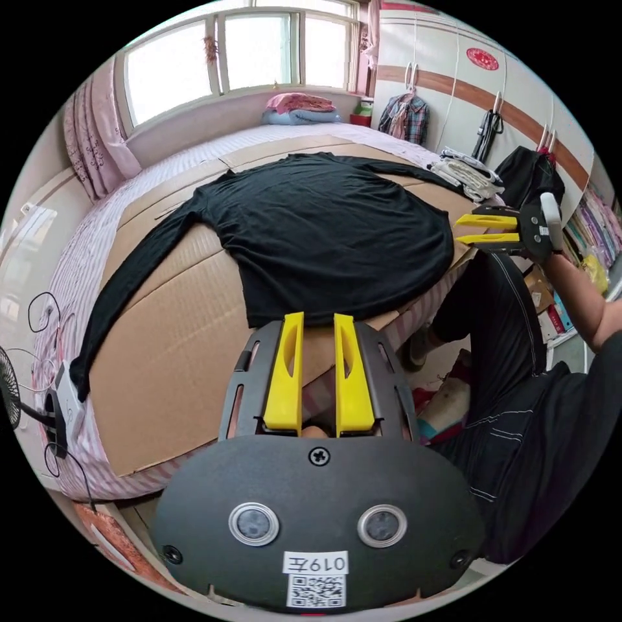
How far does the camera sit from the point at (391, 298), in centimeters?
~29.1 centimeters
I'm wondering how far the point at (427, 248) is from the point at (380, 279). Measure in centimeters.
~17.9 centimeters
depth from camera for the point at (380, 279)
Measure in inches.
~12.4 inches
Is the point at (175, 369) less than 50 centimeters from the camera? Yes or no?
yes
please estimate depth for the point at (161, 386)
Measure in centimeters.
~21.8 centimeters
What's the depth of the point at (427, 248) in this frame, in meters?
~0.363 meters
